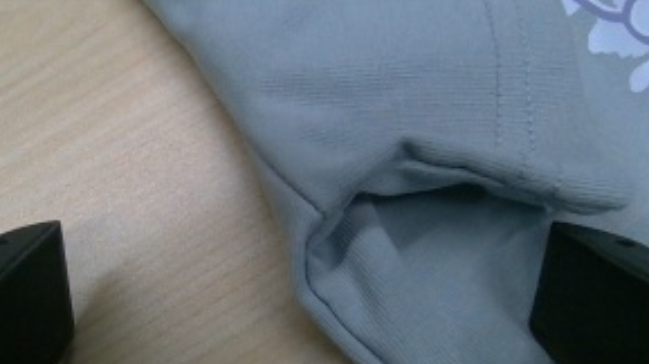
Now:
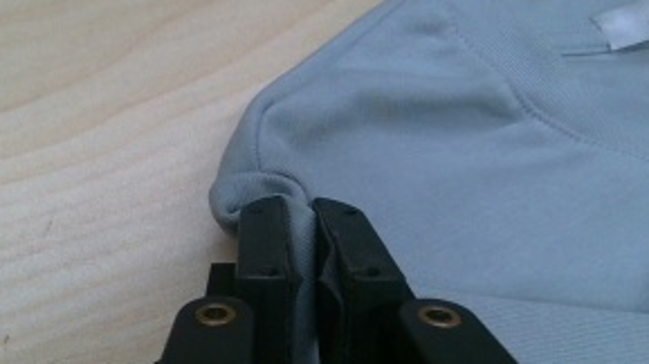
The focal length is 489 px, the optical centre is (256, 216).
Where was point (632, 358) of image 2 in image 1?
out of view
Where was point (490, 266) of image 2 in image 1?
out of view
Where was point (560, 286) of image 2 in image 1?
out of view
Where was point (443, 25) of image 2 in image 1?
out of view
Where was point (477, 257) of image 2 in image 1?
out of view
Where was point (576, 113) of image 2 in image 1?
out of view
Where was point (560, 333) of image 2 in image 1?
out of view
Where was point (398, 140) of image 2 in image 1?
out of view
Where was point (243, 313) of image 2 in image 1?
on the gripper
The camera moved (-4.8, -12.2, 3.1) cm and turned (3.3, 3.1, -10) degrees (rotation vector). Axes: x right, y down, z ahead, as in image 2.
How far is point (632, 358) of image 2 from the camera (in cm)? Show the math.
Match in image 1: out of view, so can't triangulate
Depth ≈ 9.7 cm
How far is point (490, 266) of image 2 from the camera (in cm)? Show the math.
Match in image 1: out of view, so can't triangulate
Depth ≈ 10.9 cm
